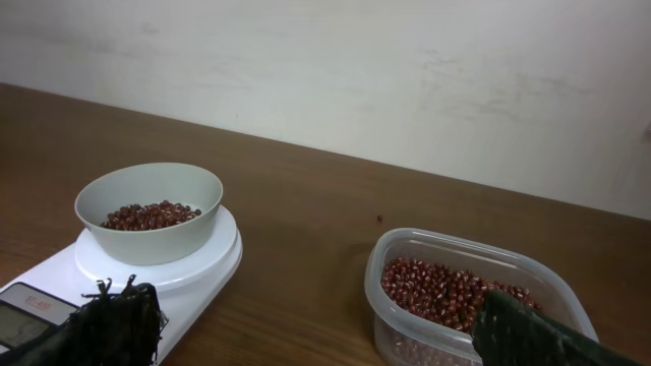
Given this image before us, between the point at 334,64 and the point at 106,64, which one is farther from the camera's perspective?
the point at 106,64

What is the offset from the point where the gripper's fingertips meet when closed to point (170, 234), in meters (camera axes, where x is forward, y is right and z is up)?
(0.167, -0.121, -0.006)

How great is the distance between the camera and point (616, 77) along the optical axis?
48.3 centimetres

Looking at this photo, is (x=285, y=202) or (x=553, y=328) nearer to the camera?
(x=553, y=328)

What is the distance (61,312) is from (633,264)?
2.103 ft

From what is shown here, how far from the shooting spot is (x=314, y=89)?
0.61 metres

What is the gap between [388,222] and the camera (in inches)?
17.99

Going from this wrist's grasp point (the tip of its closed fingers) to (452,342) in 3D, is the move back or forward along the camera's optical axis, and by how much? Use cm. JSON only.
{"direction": "forward", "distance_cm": 11.8}

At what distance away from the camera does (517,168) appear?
0.57 metres

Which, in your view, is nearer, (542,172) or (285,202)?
(285,202)

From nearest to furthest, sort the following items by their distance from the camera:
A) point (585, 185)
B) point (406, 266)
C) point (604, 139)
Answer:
point (406, 266) → point (604, 139) → point (585, 185)

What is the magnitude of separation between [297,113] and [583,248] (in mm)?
502

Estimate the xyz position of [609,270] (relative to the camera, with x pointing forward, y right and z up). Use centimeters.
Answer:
(41.7, 36.6, -11.3)

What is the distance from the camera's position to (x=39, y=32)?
70.9cm

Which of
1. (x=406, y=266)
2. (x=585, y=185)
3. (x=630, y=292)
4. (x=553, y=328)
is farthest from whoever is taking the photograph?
(x=585, y=185)

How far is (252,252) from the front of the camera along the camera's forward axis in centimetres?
37.1

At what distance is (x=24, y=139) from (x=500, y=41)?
0.79 m

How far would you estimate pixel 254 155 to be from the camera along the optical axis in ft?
1.96

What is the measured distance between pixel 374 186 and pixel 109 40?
0.62m

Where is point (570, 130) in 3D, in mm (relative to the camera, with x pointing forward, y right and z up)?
(528, 400, 84)

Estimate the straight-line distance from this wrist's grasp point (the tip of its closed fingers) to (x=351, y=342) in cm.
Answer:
21.8

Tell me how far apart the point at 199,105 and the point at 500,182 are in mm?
604

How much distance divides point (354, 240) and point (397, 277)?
12.8 centimetres

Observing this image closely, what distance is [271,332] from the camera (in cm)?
28.5

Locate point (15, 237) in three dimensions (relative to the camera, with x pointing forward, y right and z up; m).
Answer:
(0.351, -0.329, -0.059)

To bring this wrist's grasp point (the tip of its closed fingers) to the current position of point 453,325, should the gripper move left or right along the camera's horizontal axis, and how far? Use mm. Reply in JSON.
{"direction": "right", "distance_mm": 100}

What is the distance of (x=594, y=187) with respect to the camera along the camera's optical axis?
21.80 inches
